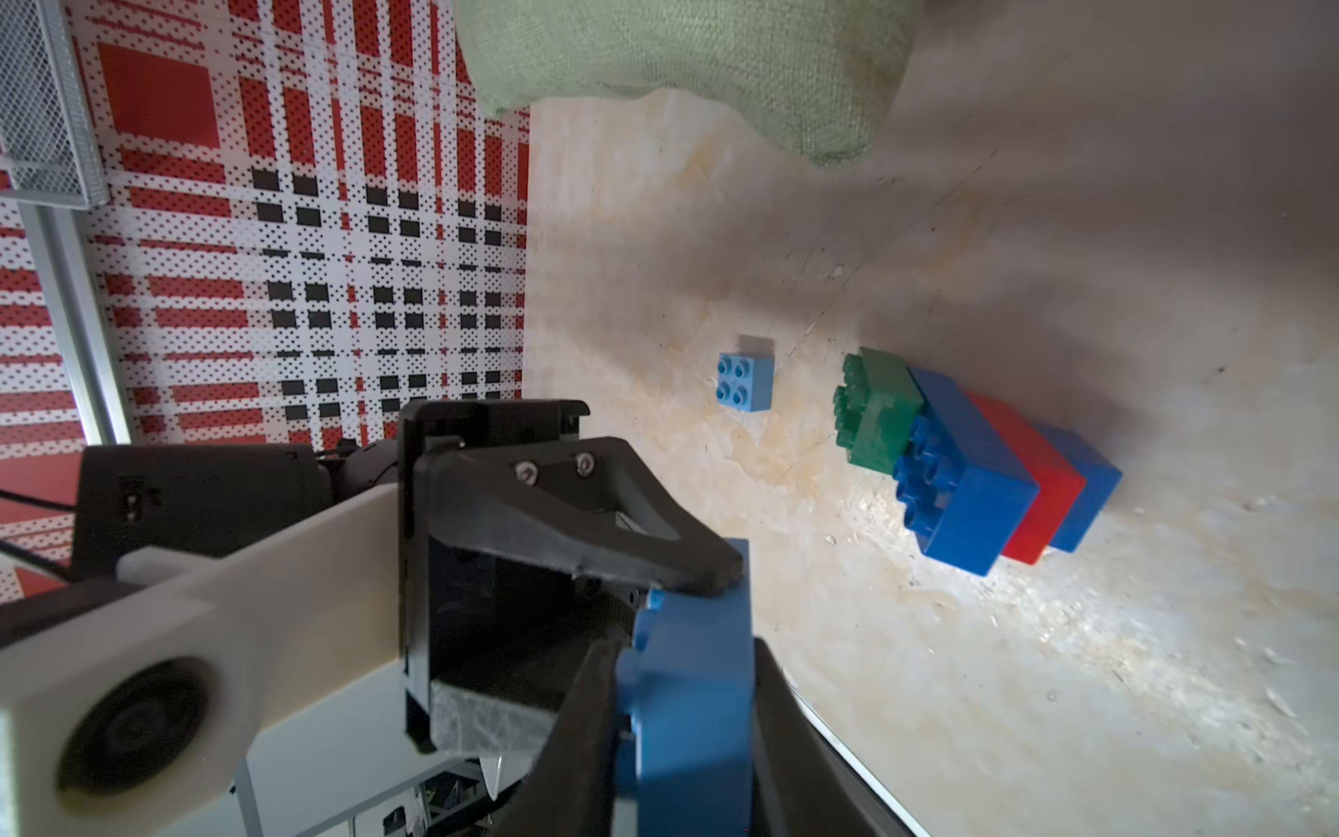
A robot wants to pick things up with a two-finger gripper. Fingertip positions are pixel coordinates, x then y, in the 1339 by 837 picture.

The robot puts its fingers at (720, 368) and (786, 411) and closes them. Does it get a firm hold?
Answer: Yes

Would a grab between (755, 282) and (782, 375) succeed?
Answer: No

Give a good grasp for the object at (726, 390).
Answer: [[740, 335], [764, 425]]

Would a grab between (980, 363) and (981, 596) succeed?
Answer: Yes

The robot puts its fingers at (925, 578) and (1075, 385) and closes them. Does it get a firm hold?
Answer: Yes

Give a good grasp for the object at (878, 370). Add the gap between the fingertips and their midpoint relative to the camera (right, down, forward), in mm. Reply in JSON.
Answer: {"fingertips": [[879, 498], [941, 366]], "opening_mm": 56, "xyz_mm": [92, 9, 184]}

